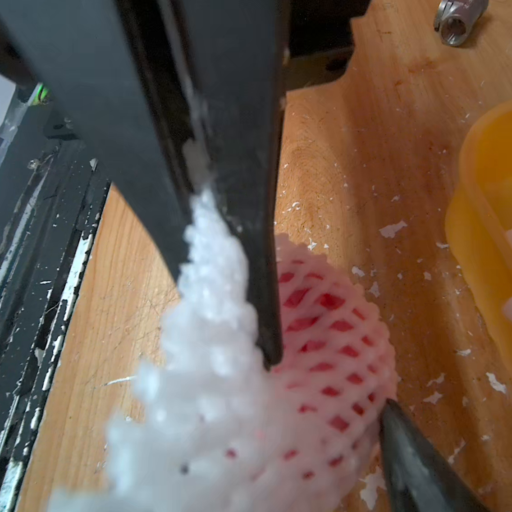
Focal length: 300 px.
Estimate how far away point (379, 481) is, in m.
0.173
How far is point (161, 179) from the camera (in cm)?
6.0
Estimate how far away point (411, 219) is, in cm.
25.0
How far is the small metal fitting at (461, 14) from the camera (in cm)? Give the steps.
Actual span ≈ 4.3 cm
Endpoints: (441, 1), (474, 23)
Span in the image = √((474 - 441)² + (23 - 1)²) = 40 px
Depth = focal length · actual span / span in the image = 300 · 4.3 / 40 = 32.2 cm
